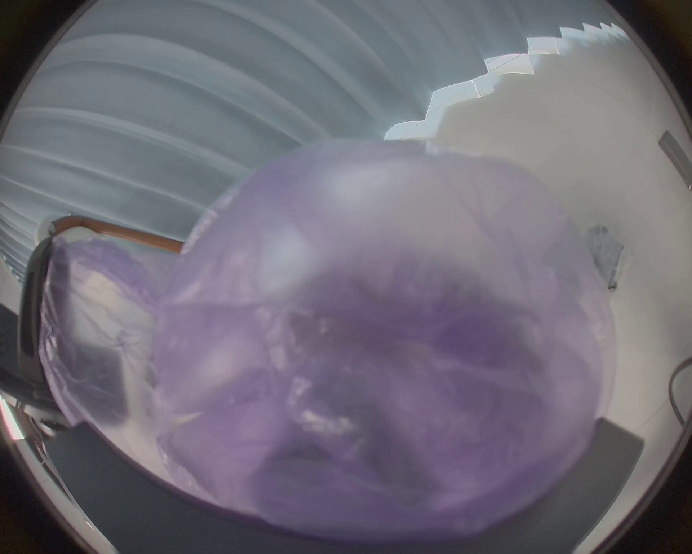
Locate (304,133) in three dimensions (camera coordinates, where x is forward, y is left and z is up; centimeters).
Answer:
(40.8, 10.6, 37.5)

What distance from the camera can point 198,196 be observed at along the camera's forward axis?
44.7 centimetres

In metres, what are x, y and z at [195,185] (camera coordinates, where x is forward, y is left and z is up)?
(0.426, 0.446, 0.271)

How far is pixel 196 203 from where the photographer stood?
453 mm

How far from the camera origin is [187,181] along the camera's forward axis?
1.331 feet

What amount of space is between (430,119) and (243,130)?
1.656 ft

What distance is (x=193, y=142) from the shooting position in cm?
30.4

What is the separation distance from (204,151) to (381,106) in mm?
473

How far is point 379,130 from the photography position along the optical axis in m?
0.462

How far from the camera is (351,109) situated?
38.8 cm

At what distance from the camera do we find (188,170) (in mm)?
393

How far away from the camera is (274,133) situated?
1.331 feet

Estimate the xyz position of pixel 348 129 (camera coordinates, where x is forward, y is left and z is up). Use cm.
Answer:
(41.5, -0.8, 38.9)

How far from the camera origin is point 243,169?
418mm
